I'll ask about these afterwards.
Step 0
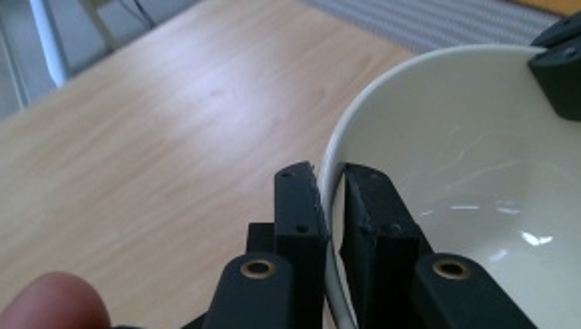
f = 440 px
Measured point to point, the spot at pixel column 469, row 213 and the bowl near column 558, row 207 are 2.8 cm apart.
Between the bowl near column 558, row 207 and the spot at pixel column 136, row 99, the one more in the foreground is the bowl near column 558, row 207.
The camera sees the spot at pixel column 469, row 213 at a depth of 15.6 cm.
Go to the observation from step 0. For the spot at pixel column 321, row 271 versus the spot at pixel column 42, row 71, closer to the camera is the spot at pixel column 321, row 271.
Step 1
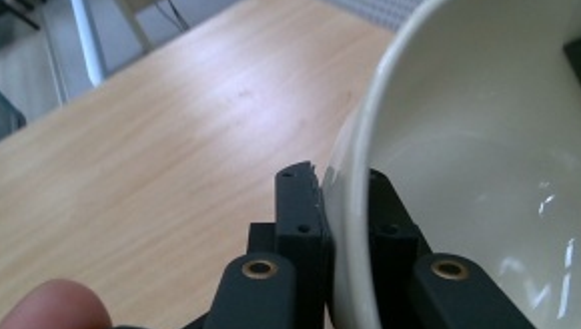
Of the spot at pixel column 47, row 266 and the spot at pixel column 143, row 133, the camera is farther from the spot at pixel column 143, row 133.
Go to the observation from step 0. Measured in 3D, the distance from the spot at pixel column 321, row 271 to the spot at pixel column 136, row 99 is 36.3 cm.
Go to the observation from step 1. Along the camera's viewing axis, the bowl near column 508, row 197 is 13.0 cm out.
